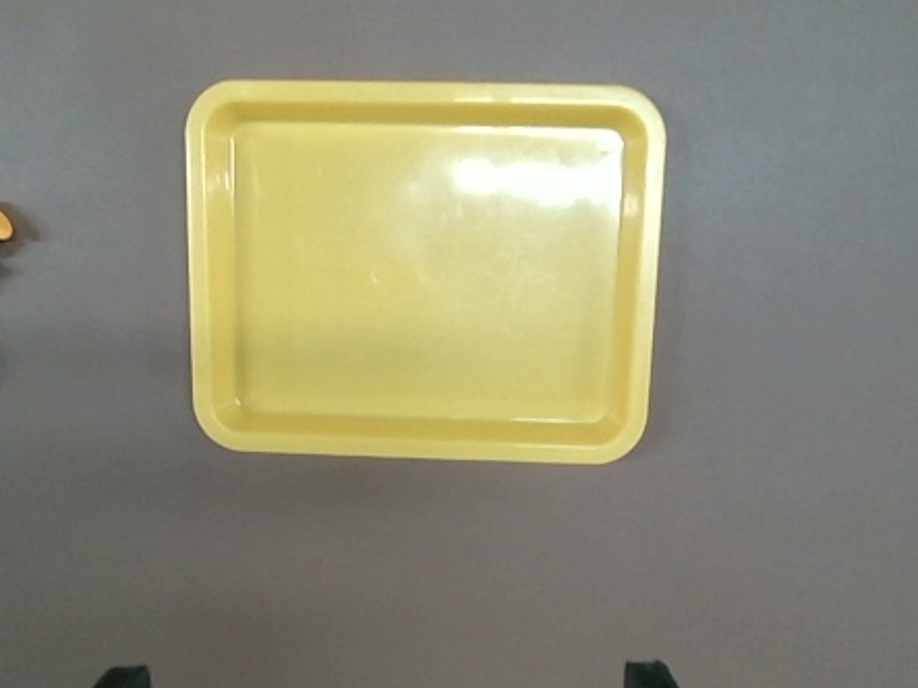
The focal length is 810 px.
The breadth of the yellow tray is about 33.0 centimetres.
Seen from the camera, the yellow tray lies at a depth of 59.5 centimetres.
